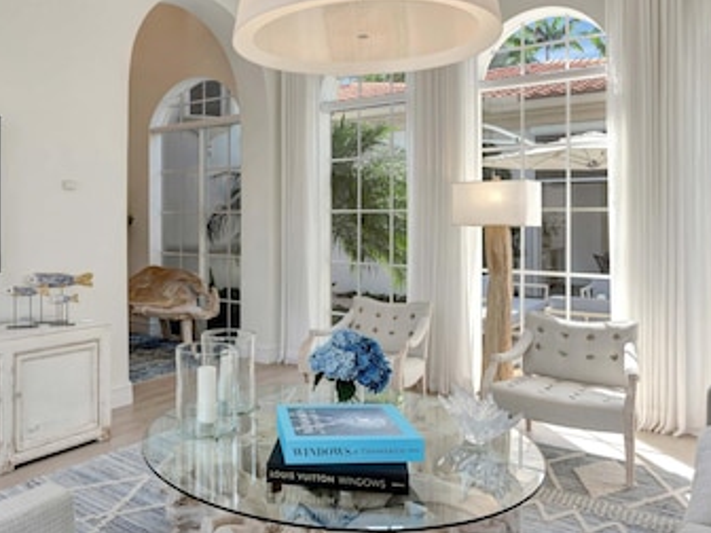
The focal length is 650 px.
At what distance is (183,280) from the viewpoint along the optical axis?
19.7 feet

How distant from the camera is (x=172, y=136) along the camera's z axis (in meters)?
6.81

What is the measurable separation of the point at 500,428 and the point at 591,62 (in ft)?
10.9

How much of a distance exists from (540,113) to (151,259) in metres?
4.29

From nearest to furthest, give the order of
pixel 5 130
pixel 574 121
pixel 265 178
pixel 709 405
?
pixel 709 405 < pixel 5 130 < pixel 574 121 < pixel 265 178

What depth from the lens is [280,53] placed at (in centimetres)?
218

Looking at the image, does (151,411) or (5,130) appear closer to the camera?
(5,130)

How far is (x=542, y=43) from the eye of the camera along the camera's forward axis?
4906 millimetres

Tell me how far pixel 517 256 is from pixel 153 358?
3220 millimetres

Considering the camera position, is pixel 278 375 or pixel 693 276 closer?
pixel 693 276

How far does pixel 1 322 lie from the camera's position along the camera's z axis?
11.5 ft

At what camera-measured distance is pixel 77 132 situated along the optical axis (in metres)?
3.88

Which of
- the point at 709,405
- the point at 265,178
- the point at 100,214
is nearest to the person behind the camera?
the point at 709,405

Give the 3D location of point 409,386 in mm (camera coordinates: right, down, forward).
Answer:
(324, 772, 4399)

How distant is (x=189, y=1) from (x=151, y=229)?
286cm

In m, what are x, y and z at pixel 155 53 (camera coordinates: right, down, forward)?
(-2.21, -2.35, 6.78)

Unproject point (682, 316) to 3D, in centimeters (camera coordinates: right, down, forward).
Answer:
(193, 28, 425)

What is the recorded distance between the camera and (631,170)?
14.3 feet

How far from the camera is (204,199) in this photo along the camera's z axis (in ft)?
21.8

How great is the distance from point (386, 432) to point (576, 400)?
1737mm

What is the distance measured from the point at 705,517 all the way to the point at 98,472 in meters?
2.54

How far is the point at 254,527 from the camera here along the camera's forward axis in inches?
89.8
